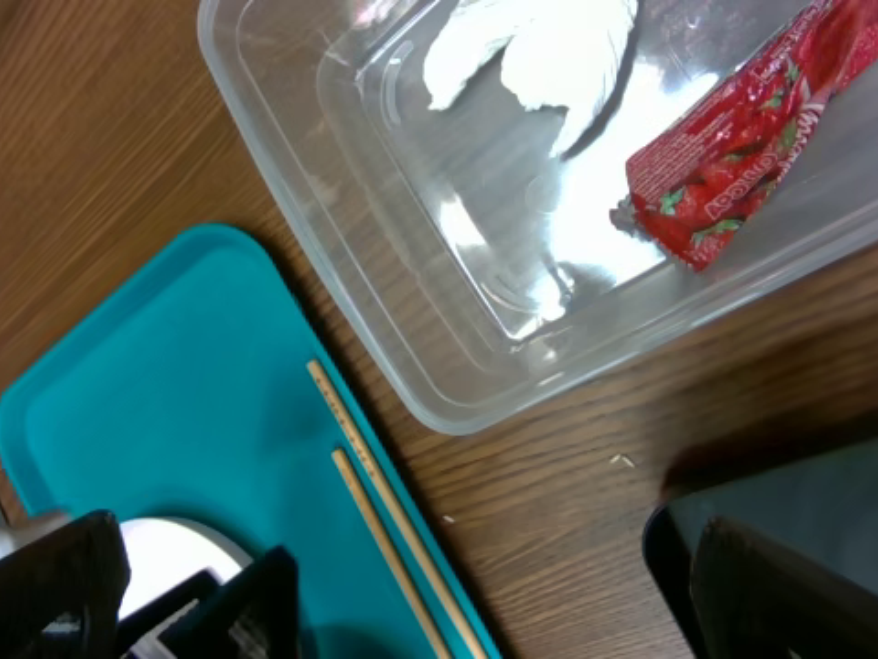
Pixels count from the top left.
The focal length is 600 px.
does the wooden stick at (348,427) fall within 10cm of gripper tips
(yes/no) no
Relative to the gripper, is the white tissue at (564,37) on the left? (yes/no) no
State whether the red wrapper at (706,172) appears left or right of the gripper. right
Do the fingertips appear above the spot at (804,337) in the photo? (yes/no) no
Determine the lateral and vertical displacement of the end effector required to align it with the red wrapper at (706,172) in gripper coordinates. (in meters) right by 0.109m, up by 0.033m
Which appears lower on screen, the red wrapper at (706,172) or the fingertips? the fingertips
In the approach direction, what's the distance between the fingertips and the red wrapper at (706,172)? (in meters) 0.149m
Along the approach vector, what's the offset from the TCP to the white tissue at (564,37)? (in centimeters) 19.5cm
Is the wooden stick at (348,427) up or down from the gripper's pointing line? down
